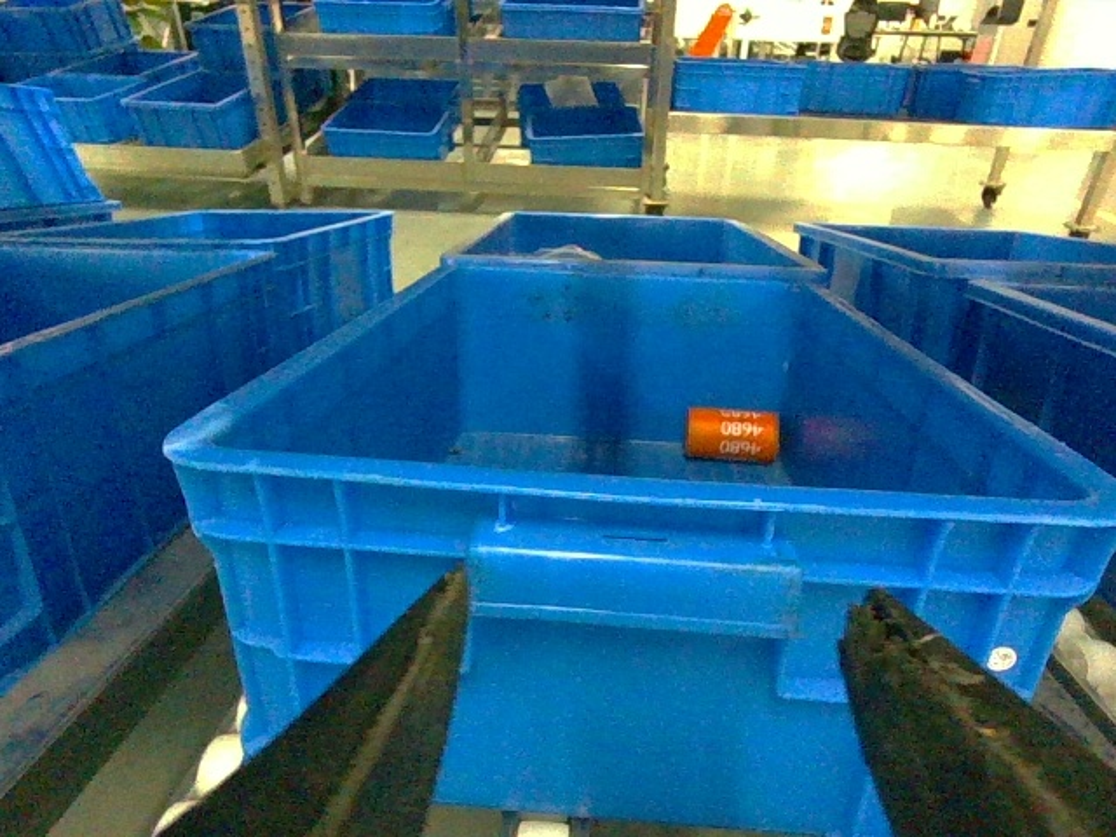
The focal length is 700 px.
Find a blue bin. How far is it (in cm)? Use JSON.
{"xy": [342, 480], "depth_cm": 21.9}
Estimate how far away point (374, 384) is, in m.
0.41
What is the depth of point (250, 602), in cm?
25.2
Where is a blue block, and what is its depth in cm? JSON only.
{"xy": [630, 243], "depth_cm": 104.3}
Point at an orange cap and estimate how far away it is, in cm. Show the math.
Pixel: (719, 435)
Edge pixels: (688, 432), (778, 438)
Size in pixels = √((778 - 688)² + (438 - 432)²) = 90 px
Real size ≈ 7.7 cm
Depth = focal length · real size / size in pixels = 700 · 7.7 / 90 = 59.9 cm
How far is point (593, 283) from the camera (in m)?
0.60
